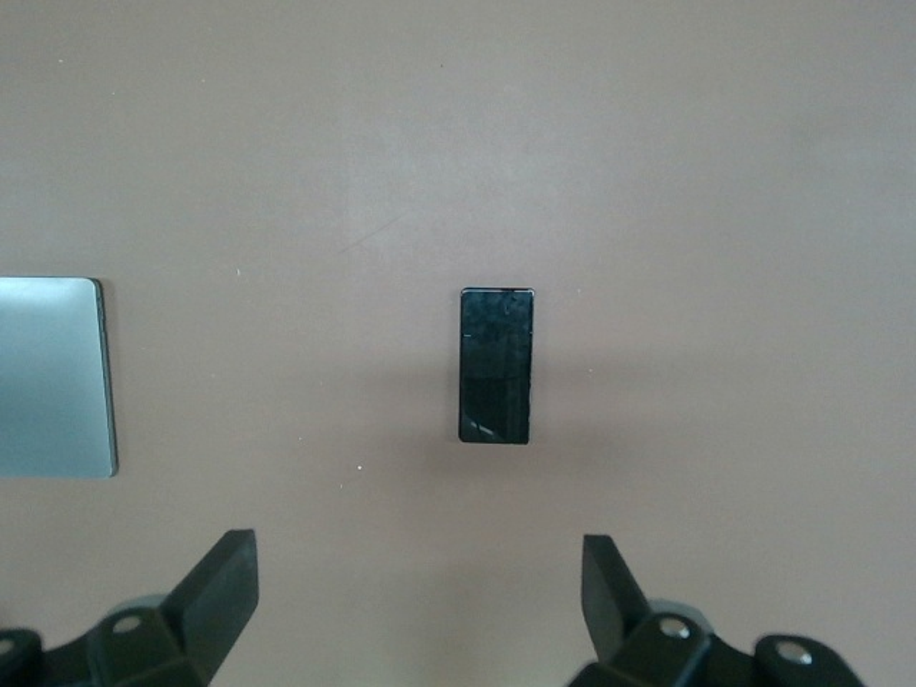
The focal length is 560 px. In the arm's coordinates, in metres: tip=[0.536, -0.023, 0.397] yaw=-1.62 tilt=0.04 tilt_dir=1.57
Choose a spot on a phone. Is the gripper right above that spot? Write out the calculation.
Phone: pixel (497, 367)
Where the gripper would land: (463, 358)
Gap right in the picture ≈ 0.034 m
Gap up in the picture ≈ -0.008 m
Picture right, in the arm's axes = (cos(yaw), sin(yaw)) = (cos(-1.62), sin(-1.62)) = (-0.049, -0.999)
Picture up, in the arm's axes = (-sin(yaw), cos(yaw)) = (0.999, -0.049)
Move = gap right × picture right + gap up × picture up = 0.034 × (-0.049, -0.999) + (-0.008) × (0.999, -0.049) = (-0.010, -0.034) m
New position = tip + move = (0.536, -0.023) + (-0.010, -0.034) = (0.526, -0.057) m
Length of the move = √((-0.010)² + (-0.034)²) = 0.035 m
Lined up (within 0.02 m)? 0.035 ≥ 0.02, so no
